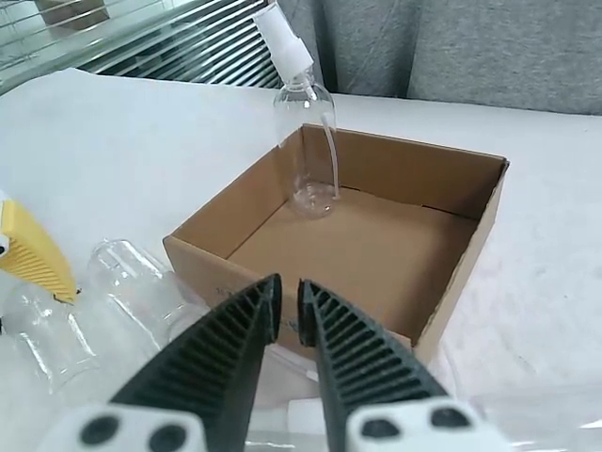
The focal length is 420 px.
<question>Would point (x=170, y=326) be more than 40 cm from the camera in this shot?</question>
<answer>No.</answer>
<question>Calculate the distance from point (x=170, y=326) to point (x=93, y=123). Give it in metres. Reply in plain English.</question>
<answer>The distance from point (x=170, y=326) to point (x=93, y=123) is 0.351 m.</answer>
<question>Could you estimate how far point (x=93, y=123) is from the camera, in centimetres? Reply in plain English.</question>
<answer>From where the picture was taken, point (x=93, y=123) is about 50.9 cm away.</answer>
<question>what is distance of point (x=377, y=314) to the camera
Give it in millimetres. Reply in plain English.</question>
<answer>The estimated depth of point (x=377, y=314) from the camera is 255 mm.</answer>
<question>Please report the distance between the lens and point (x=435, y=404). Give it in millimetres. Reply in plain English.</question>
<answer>Looking through the camera, point (x=435, y=404) is about 79 mm away.</answer>
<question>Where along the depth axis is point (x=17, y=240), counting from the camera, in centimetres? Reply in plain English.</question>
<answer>The depth of point (x=17, y=240) is 20.3 cm.</answer>
